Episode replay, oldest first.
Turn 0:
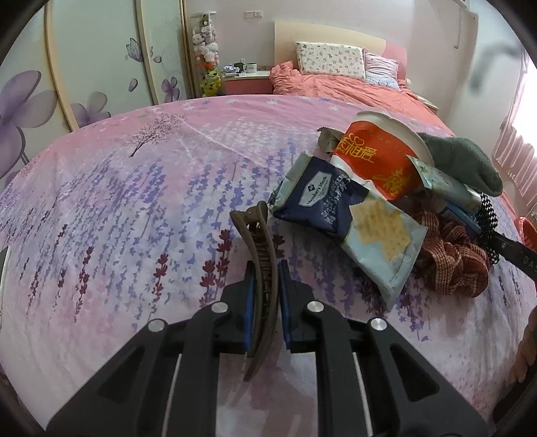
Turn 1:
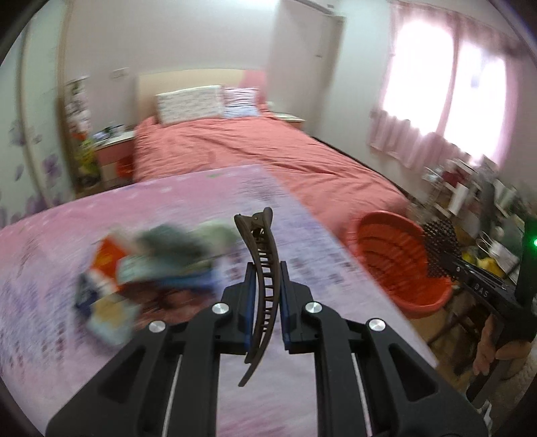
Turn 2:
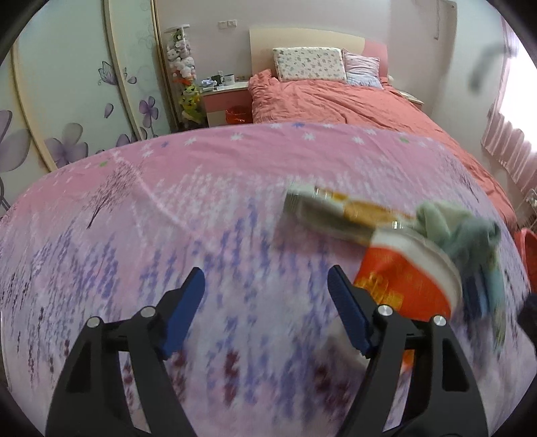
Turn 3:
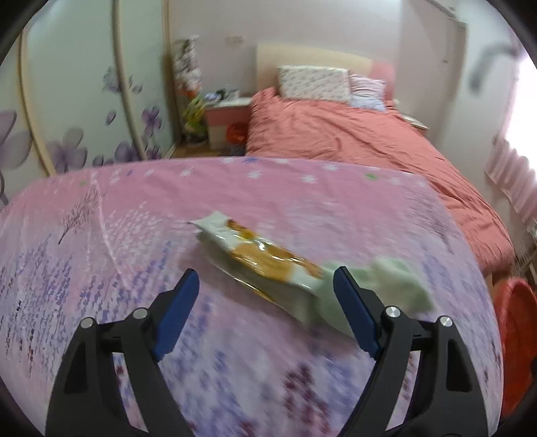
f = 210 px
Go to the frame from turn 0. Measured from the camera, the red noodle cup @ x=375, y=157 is 145 millimetres away.
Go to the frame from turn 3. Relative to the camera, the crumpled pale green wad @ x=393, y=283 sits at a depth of 156 millimetres.
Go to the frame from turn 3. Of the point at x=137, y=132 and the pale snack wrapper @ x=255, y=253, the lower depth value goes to the pale snack wrapper @ x=255, y=253.
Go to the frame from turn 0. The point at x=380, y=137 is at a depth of 147 millimetres.
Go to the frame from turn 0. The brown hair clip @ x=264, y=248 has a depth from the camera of 117 millimetres.
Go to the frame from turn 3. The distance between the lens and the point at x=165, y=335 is 66 millimetres.
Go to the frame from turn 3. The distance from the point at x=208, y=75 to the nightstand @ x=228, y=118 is 570 millimetres.
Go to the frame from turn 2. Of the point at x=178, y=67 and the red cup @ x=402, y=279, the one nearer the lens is the red cup @ x=402, y=279.
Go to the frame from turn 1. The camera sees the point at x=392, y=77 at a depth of 1710 millimetres.
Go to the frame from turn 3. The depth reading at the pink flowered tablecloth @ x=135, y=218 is 225 millimetres.
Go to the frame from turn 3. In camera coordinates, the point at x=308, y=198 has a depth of 252 millimetres.
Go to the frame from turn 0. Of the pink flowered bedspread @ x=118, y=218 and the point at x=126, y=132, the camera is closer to the pink flowered bedspread @ x=118, y=218.
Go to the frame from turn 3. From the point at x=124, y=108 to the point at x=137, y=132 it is 237 millimetres.
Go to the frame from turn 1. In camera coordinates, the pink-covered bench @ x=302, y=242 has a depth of 340 millimetres.
